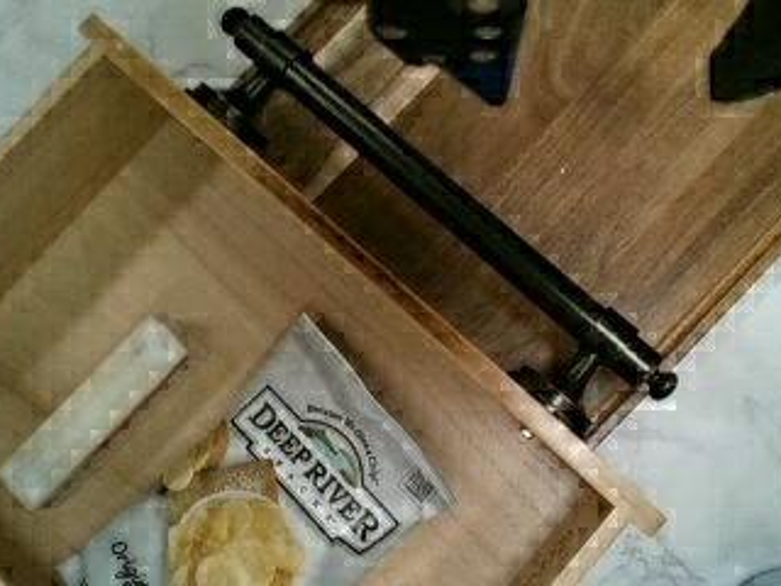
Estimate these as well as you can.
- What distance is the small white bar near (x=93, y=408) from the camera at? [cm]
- I'd say 40.3 cm.
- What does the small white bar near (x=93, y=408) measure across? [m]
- It measures about 0.030 m.
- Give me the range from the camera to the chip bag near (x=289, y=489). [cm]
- Roughly 38.8 cm.
